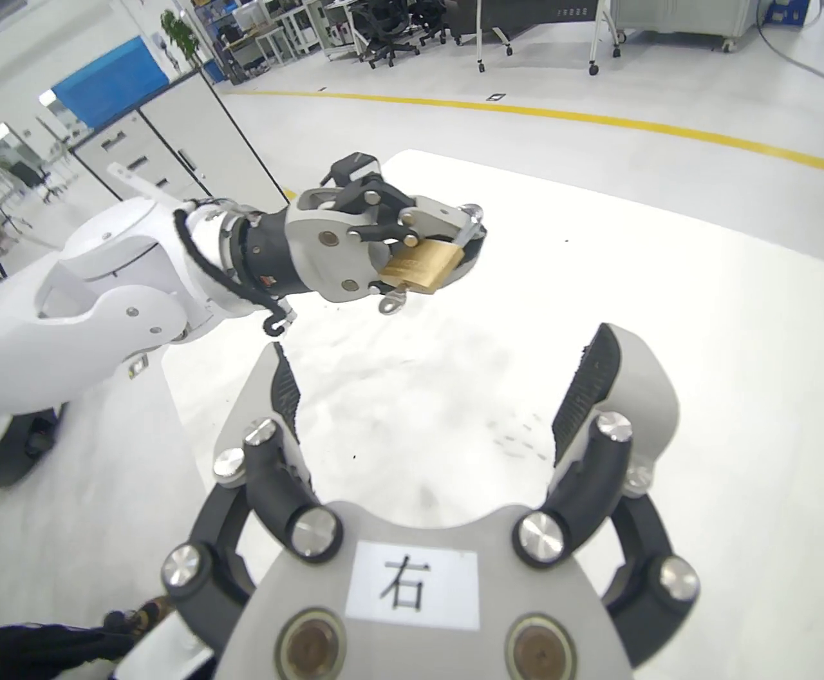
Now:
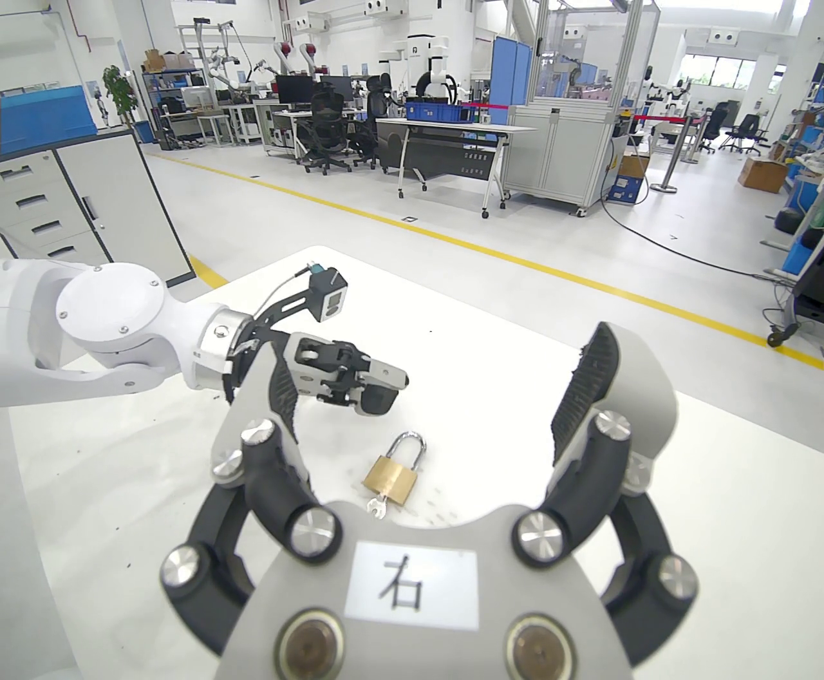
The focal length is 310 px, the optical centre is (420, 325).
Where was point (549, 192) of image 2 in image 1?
[681, 22]
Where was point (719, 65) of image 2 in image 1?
out of view
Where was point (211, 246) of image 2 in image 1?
[295, 176]
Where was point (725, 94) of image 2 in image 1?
out of view
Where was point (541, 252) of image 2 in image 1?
[678, 108]
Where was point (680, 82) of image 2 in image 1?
out of view
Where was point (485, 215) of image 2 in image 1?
[594, 70]
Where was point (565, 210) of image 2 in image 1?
[706, 45]
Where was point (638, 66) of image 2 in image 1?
out of view
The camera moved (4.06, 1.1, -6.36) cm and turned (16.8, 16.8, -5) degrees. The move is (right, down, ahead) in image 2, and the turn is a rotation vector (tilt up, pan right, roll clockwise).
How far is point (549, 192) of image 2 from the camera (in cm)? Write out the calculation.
Match in image 1: (681, 22)
Lens distortion: too large to triangulate
Depth ≈ 315.9 cm
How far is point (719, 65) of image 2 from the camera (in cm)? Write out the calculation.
Match in image 1: out of view, so can't triangulate
Depth ≈ 444.5 cm
